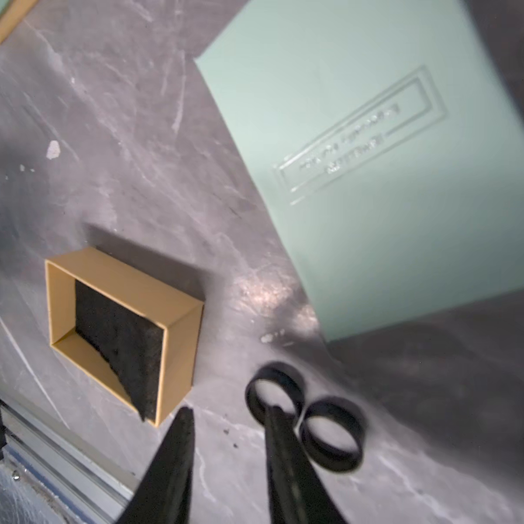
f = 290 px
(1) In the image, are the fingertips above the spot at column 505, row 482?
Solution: Yes.
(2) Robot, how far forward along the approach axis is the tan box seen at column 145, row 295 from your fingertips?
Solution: 1.7 in.
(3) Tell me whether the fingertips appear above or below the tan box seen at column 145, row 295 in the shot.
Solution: Below.
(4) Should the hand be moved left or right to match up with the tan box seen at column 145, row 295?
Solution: Left.
